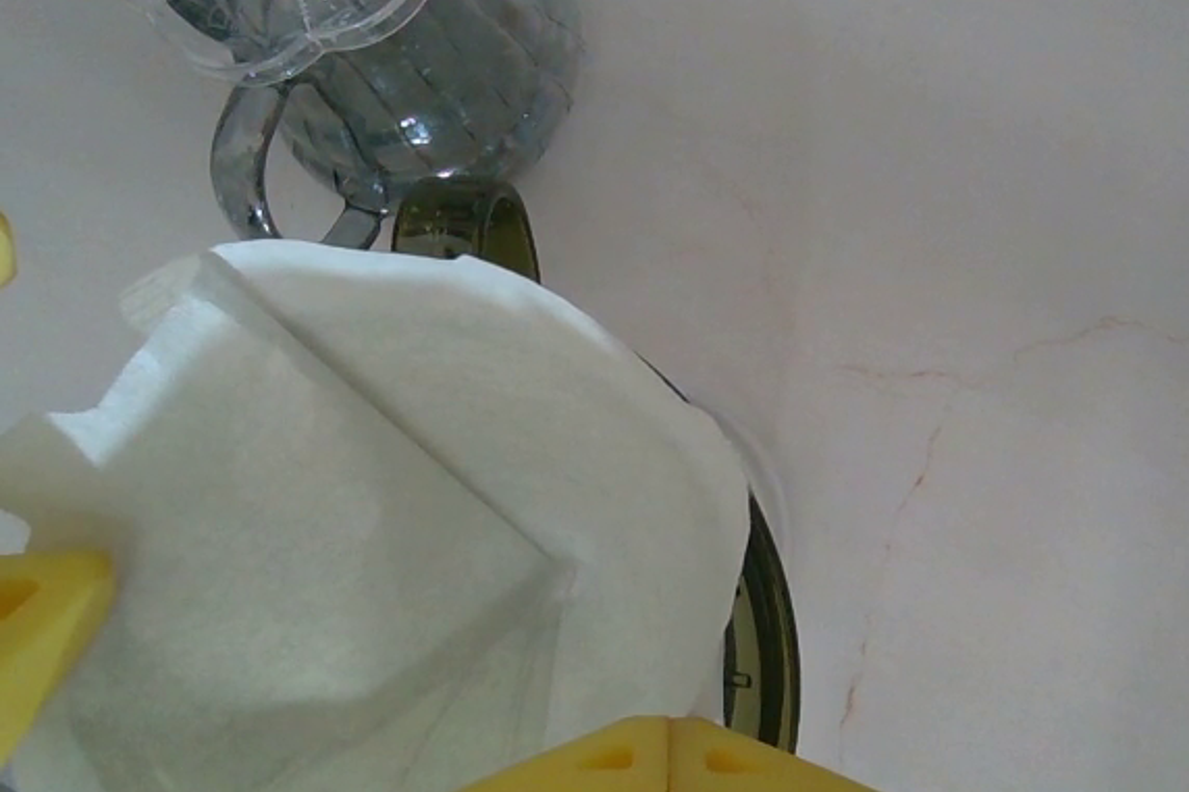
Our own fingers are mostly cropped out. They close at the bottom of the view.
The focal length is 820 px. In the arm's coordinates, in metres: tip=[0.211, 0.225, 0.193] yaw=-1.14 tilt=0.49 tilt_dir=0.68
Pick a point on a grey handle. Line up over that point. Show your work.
Grey handle: pixel (246, 125)
Going straight down, the gripper lands at: (740, 571)
Gap right in the picture ≈ -0.122 m
Gap up in the picture ≈ 0.120 m
Picture right, in the arm's axes = (cos(yaw), sin(yaw)) = (cos(-1.14), sin(-1.14)) = (0.418, -0.909)
Picture up, in the arm's axes = (-sin(yaw), cos(yaw)) = (0.909, 0.418)
Move = gap right * picture right + gap up * picture up = -0.122 * (0.418, -0.909) + 0.120 * (0.909, 0.418) = (0.058, 0.161) m
Goal = tip + move = (0.211, 0.225) + (0.058, 0.161) = (0.269, 0.386) m
Distance to move = sqrt(0.058^2 + 0.161^2) = 0.171 m
Already lined up (within 0.02 m)? 0.171 >= 0.02, so no
